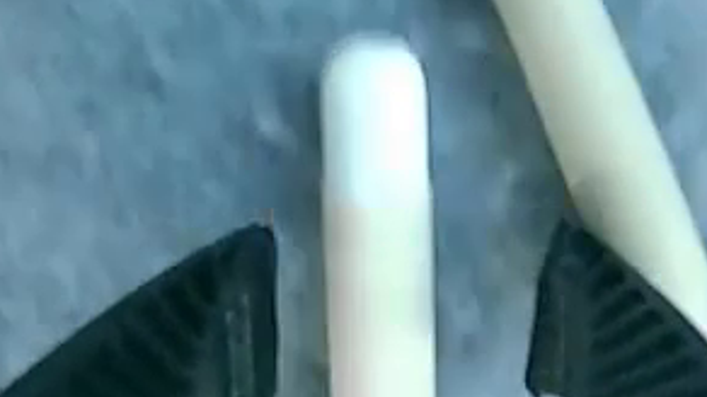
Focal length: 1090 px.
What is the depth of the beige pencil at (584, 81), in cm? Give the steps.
Real size ≈ 1.1 cm
Endpoints: (536, 101), (630, 63)
Size in pixels = sqrt((630 - 536)^2 + (101 - 63)^2) = 101 px
Distance = focal length * real size / size in pixels = 1090 * 1.1 / 101 = 11.9 cm
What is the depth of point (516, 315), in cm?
12.7
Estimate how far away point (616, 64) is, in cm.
11.6
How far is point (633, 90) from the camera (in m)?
0.118
